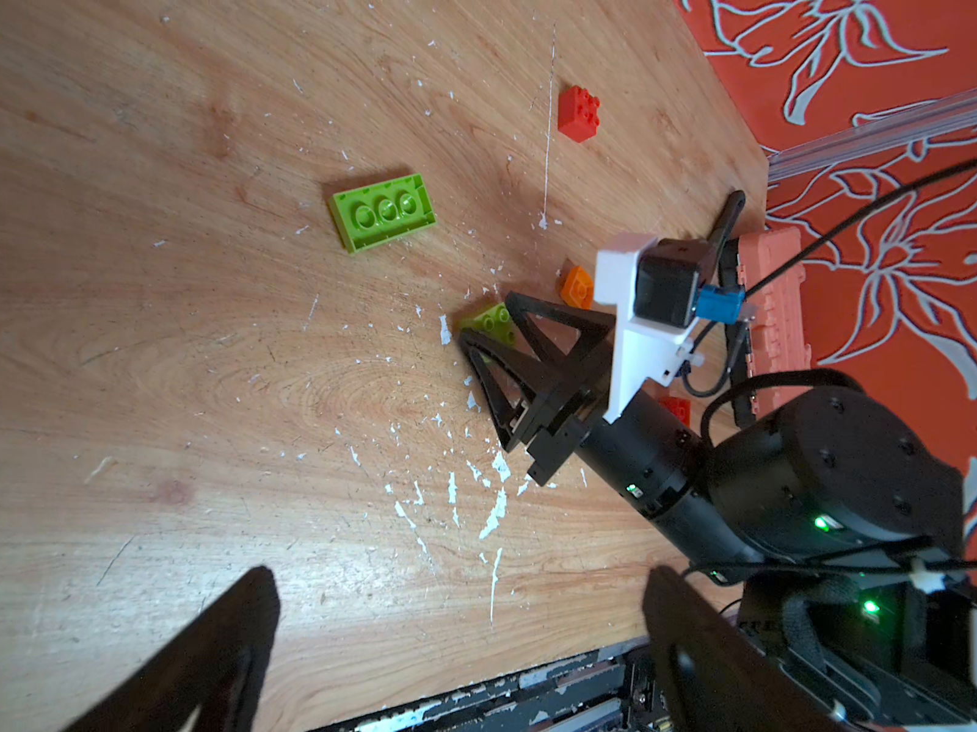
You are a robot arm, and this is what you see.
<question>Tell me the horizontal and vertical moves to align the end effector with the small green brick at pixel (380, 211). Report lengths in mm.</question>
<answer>Slide 46 mm to the left and 48 mm up.</answer>
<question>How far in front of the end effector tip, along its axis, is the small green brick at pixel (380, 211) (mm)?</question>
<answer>194 mm ahead.</answer>
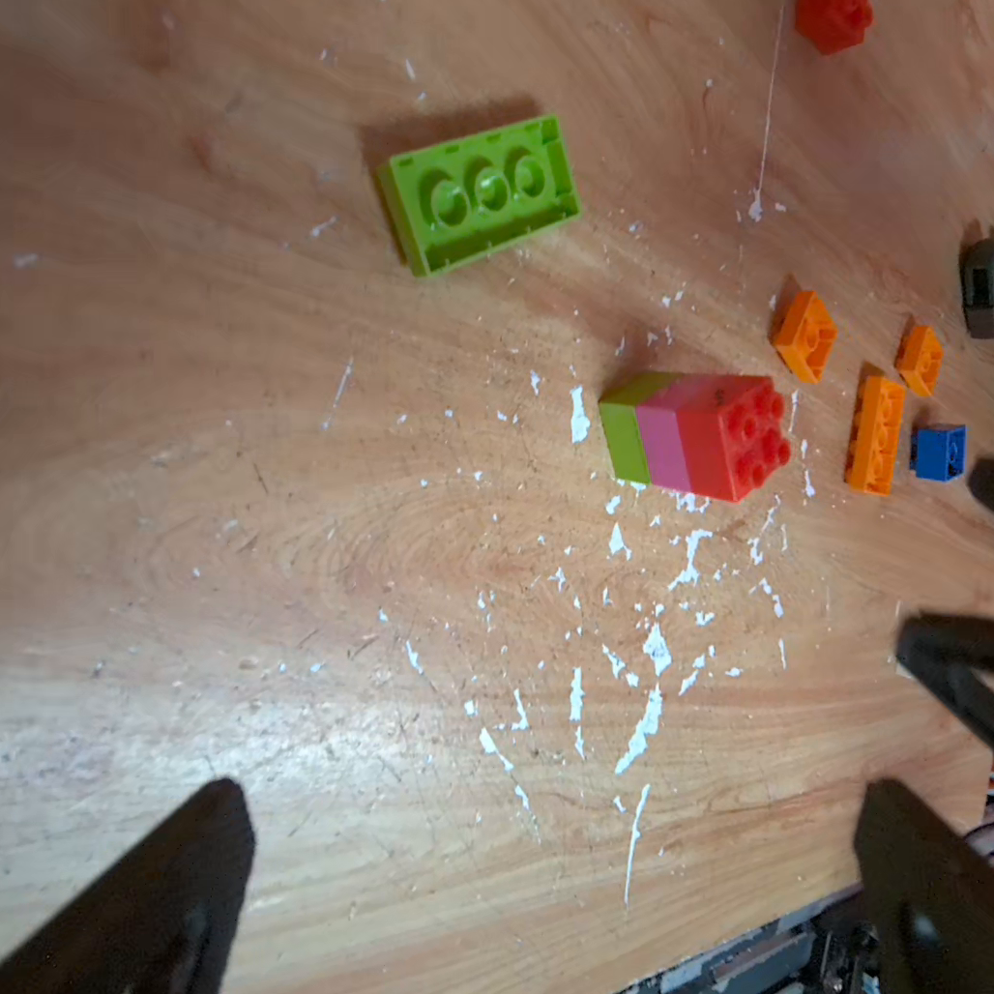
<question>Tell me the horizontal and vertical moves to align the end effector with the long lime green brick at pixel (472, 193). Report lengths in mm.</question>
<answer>Slide 23 mm to the left and 62 mm up.</answer>
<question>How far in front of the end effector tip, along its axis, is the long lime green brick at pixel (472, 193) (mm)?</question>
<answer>145 mm ahead.</answer>
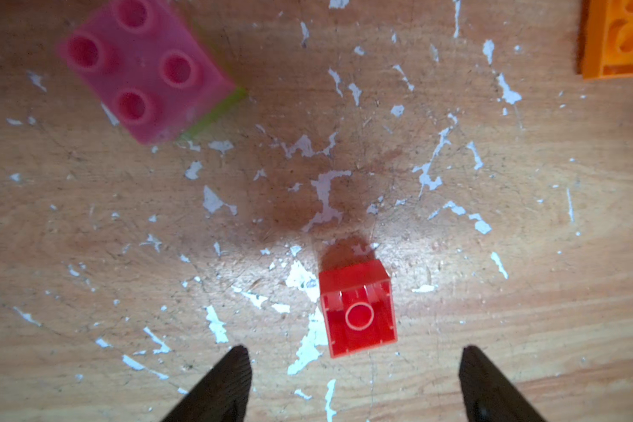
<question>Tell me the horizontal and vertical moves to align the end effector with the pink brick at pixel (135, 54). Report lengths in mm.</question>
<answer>Slide 62 mm to the left and 85 mm up.</answer>
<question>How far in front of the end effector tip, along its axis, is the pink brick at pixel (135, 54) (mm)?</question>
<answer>28 mm ahead.</answer>
